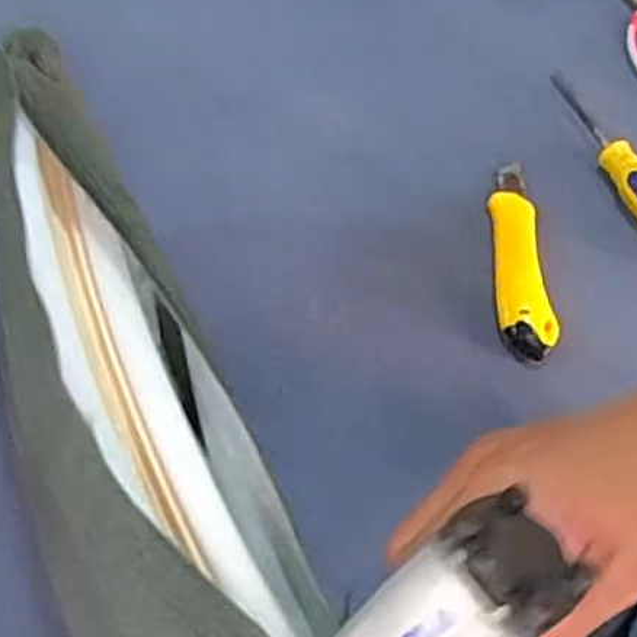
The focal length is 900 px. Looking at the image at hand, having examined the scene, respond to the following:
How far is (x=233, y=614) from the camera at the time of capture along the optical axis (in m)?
0.337

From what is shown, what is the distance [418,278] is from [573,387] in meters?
0.134

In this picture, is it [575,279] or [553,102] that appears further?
[553,102]

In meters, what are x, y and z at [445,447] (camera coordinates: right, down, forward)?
(0.086, 0.088, 0.604)

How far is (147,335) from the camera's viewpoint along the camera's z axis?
410 mm

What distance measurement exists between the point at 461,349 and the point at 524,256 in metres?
0.095

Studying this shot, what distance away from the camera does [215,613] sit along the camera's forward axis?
33.6 cm

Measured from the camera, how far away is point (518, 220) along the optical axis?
0.682 m

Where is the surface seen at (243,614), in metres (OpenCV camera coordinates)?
(-0.029, 0.114, 0.338)

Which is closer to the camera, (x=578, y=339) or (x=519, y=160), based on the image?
(x=578, y=339)

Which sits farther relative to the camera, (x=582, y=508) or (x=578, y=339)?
(x=578, y=339)

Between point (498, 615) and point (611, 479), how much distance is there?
0.285ft

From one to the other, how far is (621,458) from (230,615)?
15.7 cm

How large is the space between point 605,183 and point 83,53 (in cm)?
43.1

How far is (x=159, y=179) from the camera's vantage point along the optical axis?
2.213 ft

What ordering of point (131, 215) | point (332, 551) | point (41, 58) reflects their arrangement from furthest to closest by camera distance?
point (332, 551) → point (41, 58) → point (131, 215)

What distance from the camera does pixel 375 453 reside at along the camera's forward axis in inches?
23.52

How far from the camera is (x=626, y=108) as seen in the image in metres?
0.740

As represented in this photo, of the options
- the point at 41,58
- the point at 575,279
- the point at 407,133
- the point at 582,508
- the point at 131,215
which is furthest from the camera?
the point at 407,133

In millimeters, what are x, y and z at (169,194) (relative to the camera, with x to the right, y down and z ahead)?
(-109, -90, 671)

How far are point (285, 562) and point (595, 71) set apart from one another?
542 mm

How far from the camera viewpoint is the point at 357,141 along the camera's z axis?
2.339 ft

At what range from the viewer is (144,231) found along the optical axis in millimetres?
418
